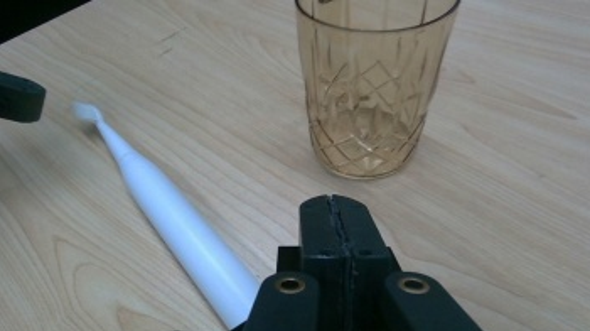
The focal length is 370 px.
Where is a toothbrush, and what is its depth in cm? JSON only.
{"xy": [226, 282], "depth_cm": 18.2}
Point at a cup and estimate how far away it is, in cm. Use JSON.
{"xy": [370, 41], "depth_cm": 16.0}
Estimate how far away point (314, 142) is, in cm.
23.6
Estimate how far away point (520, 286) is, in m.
0.185
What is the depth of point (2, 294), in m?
0.208
